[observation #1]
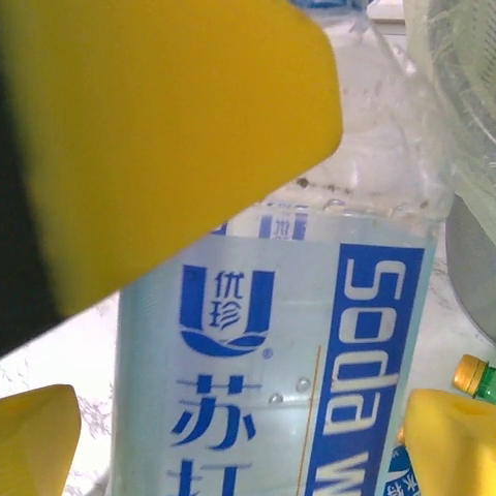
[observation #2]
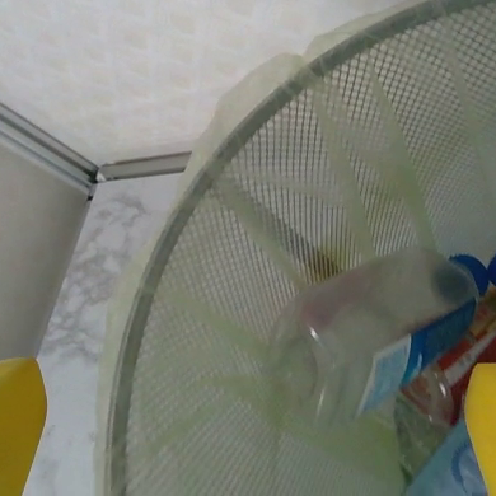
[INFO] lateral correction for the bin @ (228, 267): left
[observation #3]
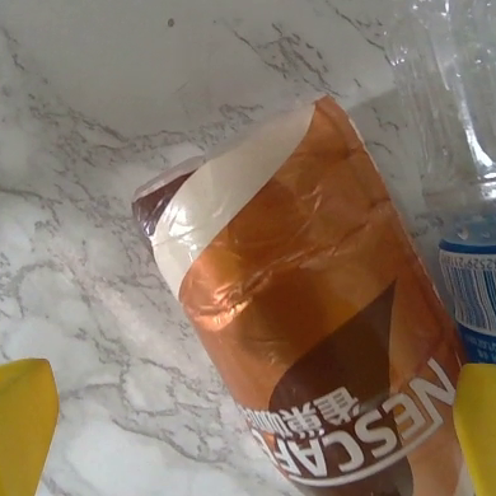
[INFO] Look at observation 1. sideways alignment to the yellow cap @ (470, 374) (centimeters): right by 17.8
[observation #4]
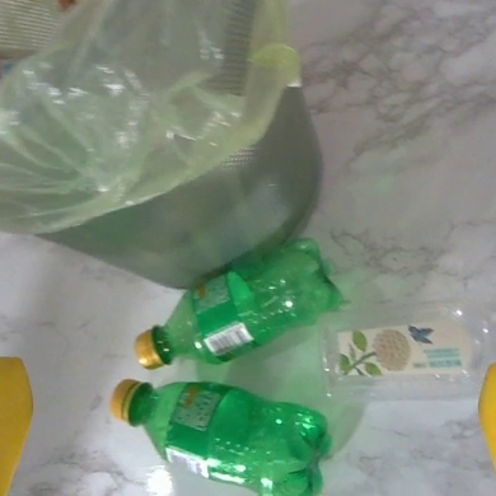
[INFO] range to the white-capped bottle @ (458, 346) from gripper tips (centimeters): 24.0
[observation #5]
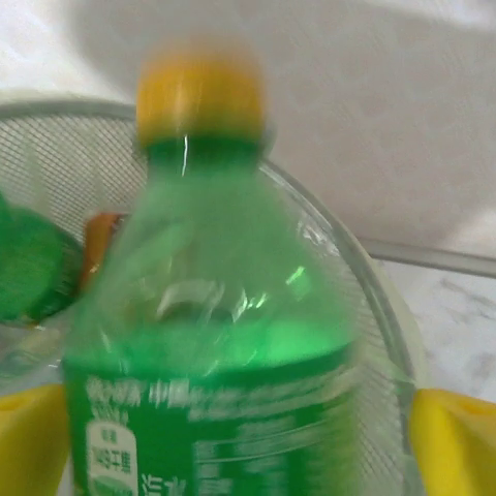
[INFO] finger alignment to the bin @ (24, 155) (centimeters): left by 11.0, up by 3.1
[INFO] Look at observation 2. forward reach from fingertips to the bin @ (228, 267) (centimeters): 12.2
